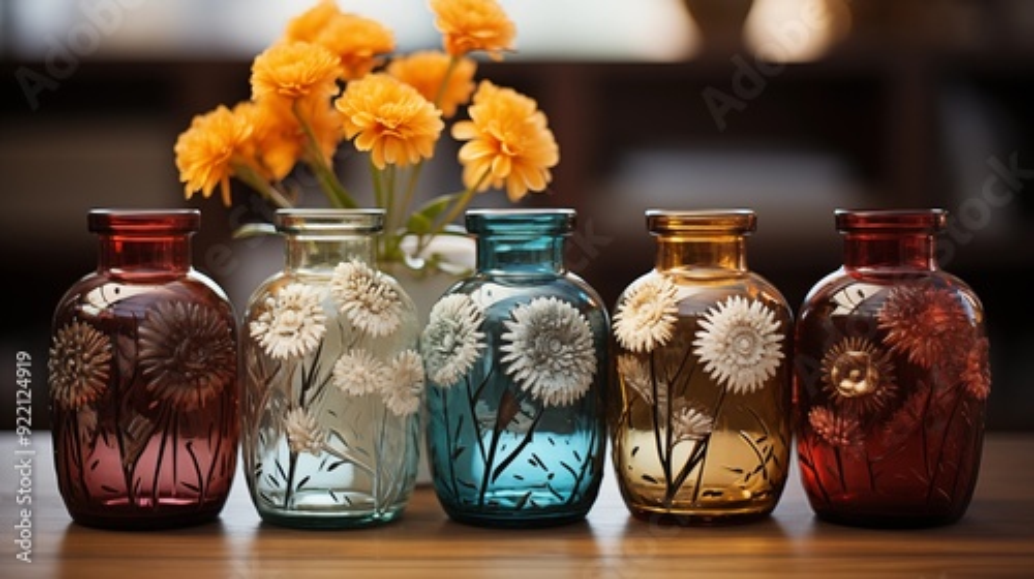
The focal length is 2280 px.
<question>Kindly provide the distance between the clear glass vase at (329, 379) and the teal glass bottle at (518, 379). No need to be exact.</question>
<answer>8 cm</answer>
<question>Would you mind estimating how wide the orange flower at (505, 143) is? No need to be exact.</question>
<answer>5 cm</answer>
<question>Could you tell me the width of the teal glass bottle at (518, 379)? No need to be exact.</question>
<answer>8 cm</answer>
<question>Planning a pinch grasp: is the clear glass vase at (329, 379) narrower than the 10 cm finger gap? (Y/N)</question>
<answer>Y</answer>
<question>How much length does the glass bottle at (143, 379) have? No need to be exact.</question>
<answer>14 cm</answer>
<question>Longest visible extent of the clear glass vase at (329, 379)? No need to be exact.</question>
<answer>14 cm</answer>
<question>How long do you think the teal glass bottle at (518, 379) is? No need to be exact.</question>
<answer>14 cm</answer>
